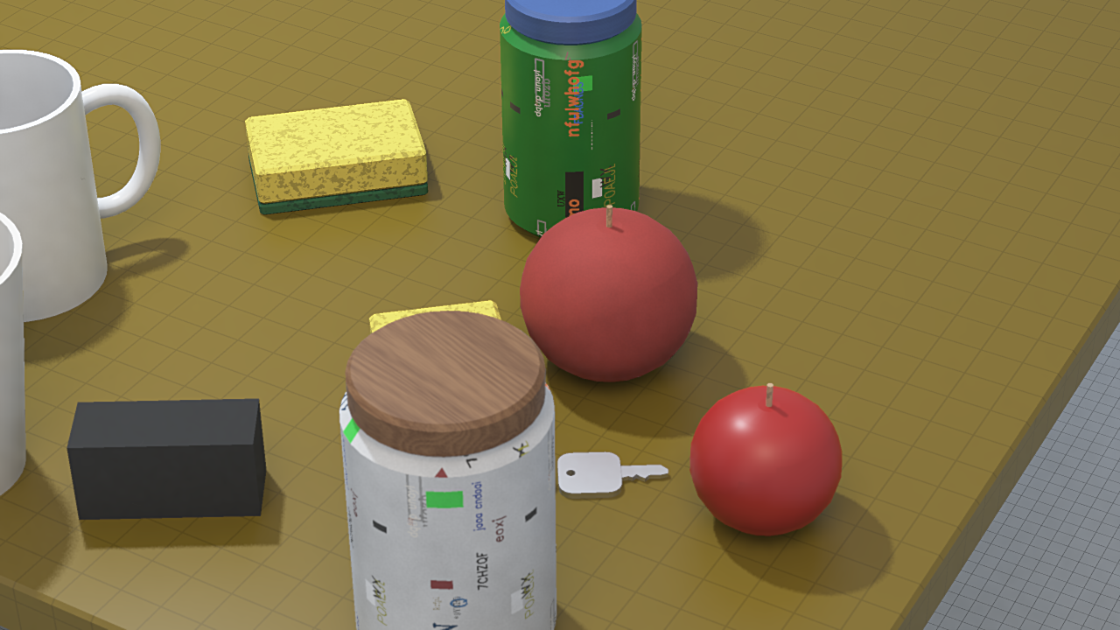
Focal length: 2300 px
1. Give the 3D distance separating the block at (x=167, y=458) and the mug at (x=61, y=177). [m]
They're about 0.173 m apart.
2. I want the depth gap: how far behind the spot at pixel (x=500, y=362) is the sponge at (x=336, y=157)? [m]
The sponge at (x=336, y=157) is 0.310 m farther back.
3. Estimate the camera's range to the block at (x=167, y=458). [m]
0.941 m or so.
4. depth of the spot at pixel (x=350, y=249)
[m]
1.122 m, roughly.
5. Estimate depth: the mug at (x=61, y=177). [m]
Close to 1.045 m.
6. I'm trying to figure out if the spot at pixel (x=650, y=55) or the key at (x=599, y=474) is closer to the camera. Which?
That's the key at (x=599, y=474).
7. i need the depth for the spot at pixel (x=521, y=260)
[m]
1.113 m or so.
